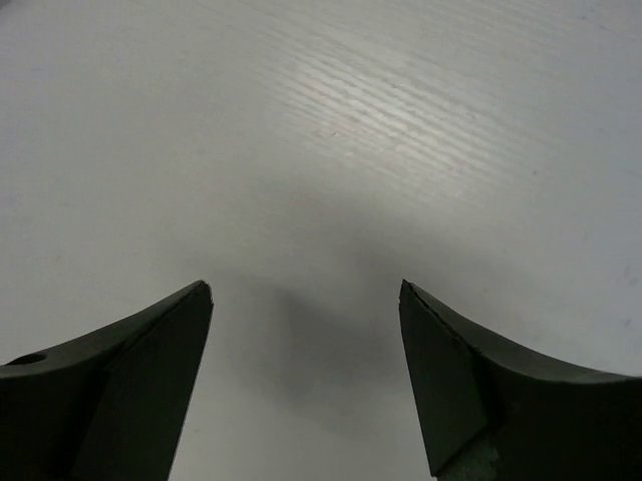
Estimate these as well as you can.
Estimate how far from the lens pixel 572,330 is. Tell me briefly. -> The z-distance from the camera to pixel 572,330 is 21.7 cm.
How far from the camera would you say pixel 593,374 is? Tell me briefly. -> The camera sees pixel 593,374 at a depth of 7.0 cm.
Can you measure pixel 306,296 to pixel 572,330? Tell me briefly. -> The vector from pixel 306,296 to pixel 572,330 has a length of 15.1 cm.
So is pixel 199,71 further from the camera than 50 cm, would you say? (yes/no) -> no
